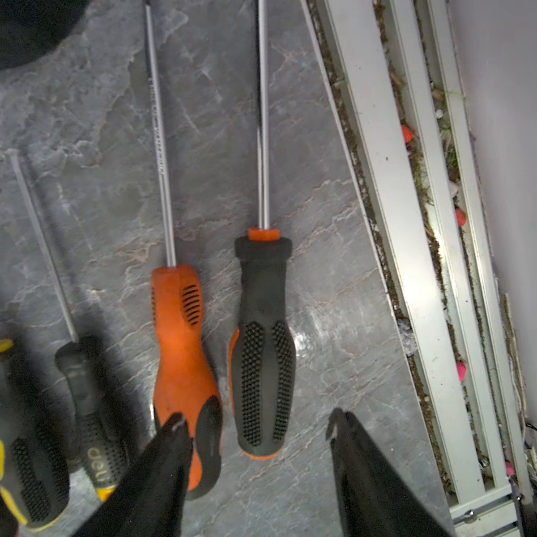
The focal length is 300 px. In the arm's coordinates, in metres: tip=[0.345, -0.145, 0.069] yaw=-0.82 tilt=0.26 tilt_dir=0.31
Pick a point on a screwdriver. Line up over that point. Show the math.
Screwdriver: at (262, 348)
Going straight down, the gripper lands at: (251, 377)
Gap right in the image ≈ 0.005 m
Gap up in the image ≈ 0.012 m
Image right, in the arm's axes = (cos(yaw), sin(yaw)) = (cos(-0.82), sin(-0.82)) = (0.682, -0.731)
Image up, in the arm's axes = (-sin(yaw), cos(yaw)) = (0.731, 0.682)
Move = gap right × image right + gap up × image up = 0.005 × (0.682, -0.731) + 0.012 × (0.731, 0.682) = (0.012, 0.005) m
Target = tip + move = (0.345, -0.145) + (0.012, 0.005) = (0.357, -0.140) m
Distance to move = √(0.012² + 0.005²) = 0.013 m
Lined up before the move (within 0.02 m)? 0.013 < 0.02, so yes
